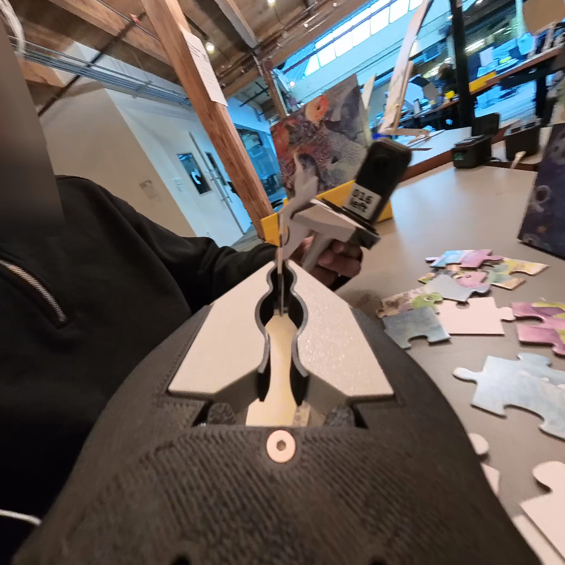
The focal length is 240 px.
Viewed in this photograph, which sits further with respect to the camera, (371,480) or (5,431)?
(5,431)

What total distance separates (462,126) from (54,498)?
1.891m

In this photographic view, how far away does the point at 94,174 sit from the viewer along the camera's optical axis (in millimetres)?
3946

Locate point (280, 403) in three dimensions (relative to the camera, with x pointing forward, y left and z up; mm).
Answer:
(216, 1, -110)

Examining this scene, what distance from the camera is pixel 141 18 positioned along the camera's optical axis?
3261 mm

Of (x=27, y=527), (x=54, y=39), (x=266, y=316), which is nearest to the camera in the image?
(x=266, y=316)

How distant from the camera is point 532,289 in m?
0.206

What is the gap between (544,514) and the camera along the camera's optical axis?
0.104 m

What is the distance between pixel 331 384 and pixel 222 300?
2.15 inches

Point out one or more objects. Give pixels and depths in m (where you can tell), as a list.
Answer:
- yellow tray (336, 198)
- colourful picture board (321, 143): 0.529 m

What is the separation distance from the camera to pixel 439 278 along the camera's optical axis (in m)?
0.266

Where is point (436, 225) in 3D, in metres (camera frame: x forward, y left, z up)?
(0.381, -0.247, 0.091)

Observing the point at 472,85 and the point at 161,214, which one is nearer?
the point at 472,85

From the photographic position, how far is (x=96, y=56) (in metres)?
3.046

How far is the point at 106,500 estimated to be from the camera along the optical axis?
0.139ft

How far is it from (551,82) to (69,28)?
5.218m

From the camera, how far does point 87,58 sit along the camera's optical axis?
10.646ft

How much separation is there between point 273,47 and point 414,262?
21.824 ft
